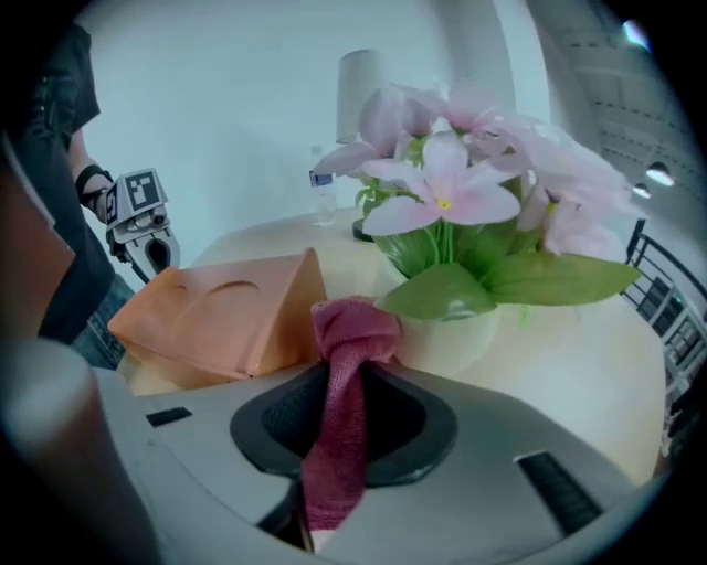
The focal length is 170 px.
Q: Distance of the dark pink cloth @ <348, 337> from the lens?
A: 10.5 centimeters
Q: Which would the camera see as farther away: the point at <483, 341> or the point at <341, 187>?
A: the point at <341, 187>
Q: How much distance separates the camera from the point at <365, 370>?
A: 9.3 centimeters
Q: How far away from the viewer does the point at <392, 205> sit?
A: 6.3 centimeters
Q: What's nearer the camera in this picture, the point at <408, 349> or the point at <359, 151>?
A: the point at <359, 151>
